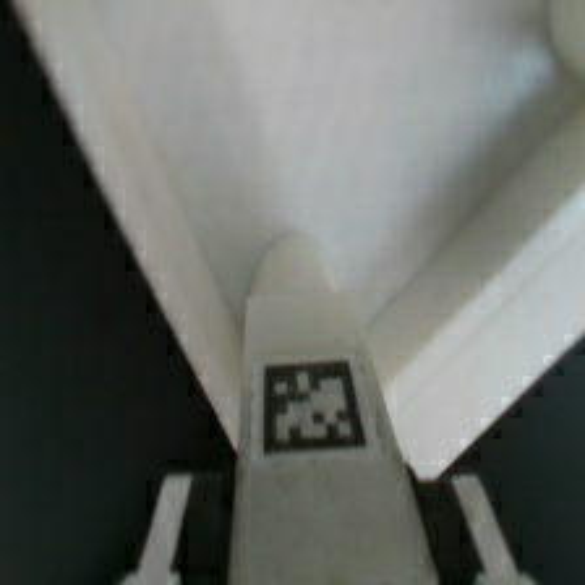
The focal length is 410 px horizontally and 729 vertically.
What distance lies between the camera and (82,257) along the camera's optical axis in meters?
0.146

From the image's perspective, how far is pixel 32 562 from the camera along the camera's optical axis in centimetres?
17.4

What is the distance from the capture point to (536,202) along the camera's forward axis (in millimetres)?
133

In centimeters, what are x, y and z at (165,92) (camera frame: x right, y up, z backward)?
(-4.3, 3.6, -13.5)

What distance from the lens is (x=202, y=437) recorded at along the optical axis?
16.5cm

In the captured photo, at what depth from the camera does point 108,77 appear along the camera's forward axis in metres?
0.125

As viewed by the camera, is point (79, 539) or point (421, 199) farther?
point (79, 539)

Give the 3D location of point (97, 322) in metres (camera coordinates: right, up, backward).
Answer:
(-0.073, -0.007, -0.151)

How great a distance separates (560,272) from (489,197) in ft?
0.097

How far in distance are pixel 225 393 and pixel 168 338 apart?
0.036 meters

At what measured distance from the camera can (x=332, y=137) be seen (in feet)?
0.463

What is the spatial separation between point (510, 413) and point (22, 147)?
0.190 m

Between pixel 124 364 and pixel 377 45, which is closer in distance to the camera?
pixel 377 45

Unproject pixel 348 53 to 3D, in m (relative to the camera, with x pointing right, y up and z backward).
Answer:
(0.017, 0.043, -0.135)

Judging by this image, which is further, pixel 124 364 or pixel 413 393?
pixel 124 364

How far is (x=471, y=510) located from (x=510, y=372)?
6.9 cm

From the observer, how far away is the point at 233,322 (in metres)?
0.154

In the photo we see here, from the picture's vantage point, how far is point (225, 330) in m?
0.145

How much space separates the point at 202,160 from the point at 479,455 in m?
0.130

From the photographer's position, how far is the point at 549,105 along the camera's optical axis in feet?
0.468
